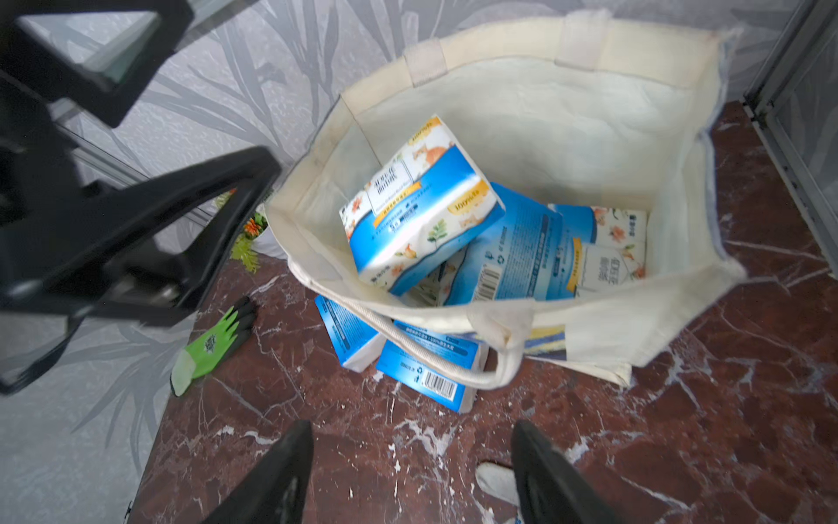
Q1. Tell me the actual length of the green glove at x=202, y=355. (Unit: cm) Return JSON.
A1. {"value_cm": 24.8}

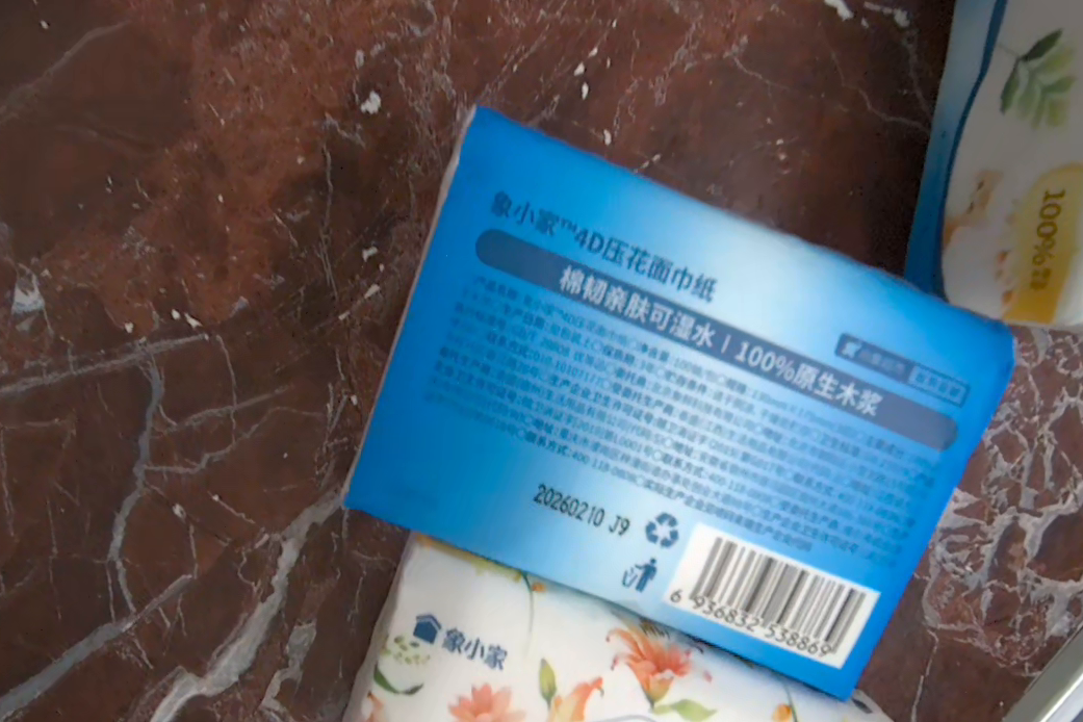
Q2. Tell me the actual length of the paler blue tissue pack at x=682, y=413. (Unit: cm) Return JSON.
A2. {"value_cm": 12.7}

